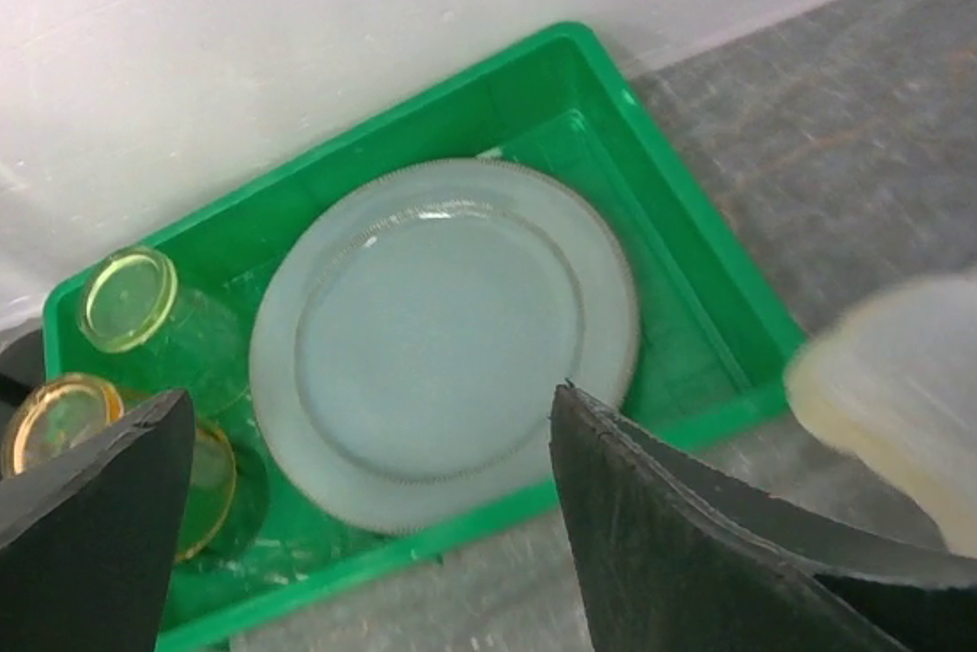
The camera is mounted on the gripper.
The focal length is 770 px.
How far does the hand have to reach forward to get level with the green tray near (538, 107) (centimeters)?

About 31.0 cm

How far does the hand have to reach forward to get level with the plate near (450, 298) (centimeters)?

About 20.0 cm

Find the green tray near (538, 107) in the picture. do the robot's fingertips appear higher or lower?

Lower

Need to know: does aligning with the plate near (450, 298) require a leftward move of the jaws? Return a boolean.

False

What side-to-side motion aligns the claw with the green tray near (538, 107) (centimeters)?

10.0 cm right

